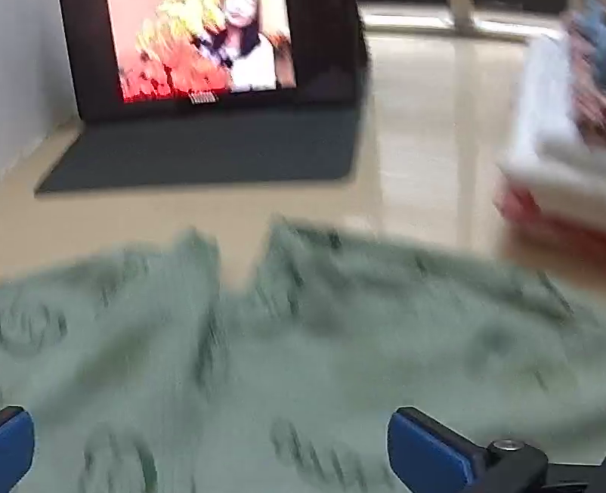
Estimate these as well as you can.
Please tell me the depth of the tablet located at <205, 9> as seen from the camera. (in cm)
Approx. 47.8 cm

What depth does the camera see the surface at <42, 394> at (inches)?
Approx. 11.7 in

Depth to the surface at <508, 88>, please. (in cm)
Approx. 47.3 cm

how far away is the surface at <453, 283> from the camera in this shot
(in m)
Approx. 0.318 m

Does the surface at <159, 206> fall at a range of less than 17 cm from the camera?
No

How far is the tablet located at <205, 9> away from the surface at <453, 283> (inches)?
Approx. 13.1 in

